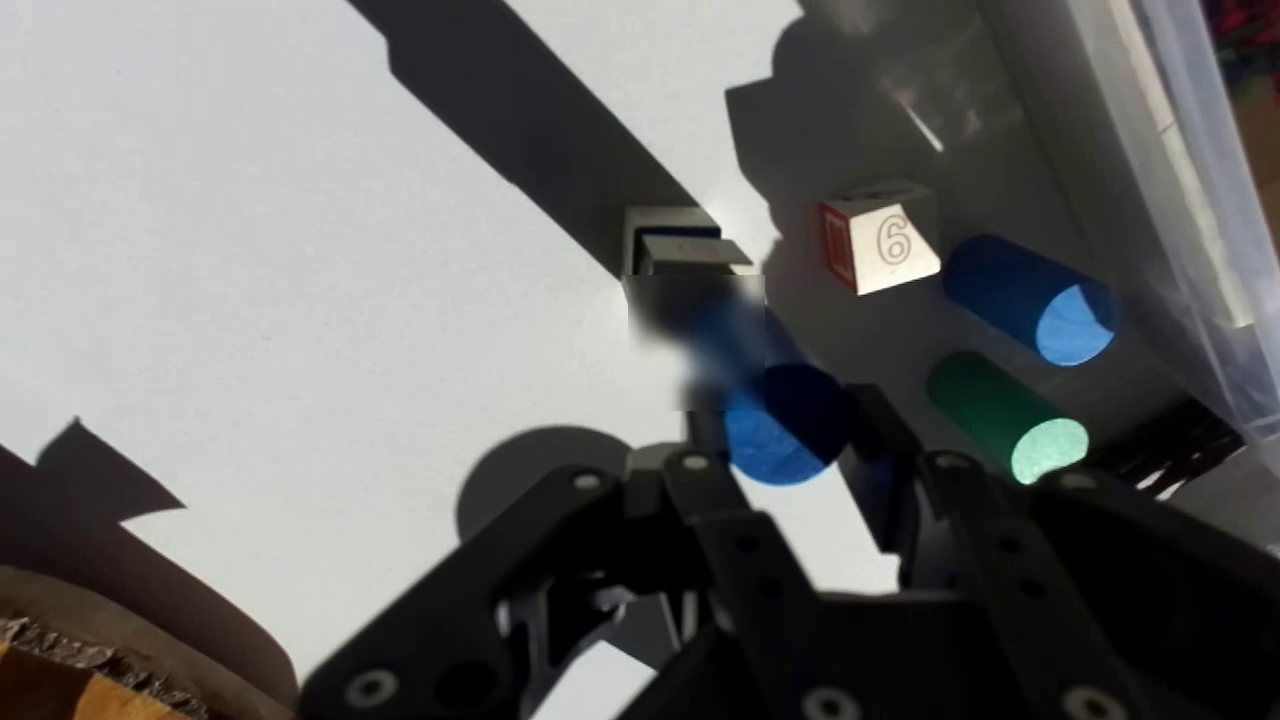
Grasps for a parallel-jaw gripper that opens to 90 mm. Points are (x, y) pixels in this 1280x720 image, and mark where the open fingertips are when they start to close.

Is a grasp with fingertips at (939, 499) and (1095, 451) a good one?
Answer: No

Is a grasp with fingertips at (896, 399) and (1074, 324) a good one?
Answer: No

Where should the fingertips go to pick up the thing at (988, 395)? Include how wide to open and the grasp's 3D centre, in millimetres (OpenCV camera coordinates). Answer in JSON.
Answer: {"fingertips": [[917, 425], [1082, 385]], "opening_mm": 66, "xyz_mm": [136, 16, 280]}

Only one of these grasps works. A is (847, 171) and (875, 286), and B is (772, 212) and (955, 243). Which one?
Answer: A

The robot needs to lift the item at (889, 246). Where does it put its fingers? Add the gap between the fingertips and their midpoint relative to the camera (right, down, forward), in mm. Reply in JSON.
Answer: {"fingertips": [[839, 321], [895, 125]], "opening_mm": 73, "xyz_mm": [81, -49, 268]}

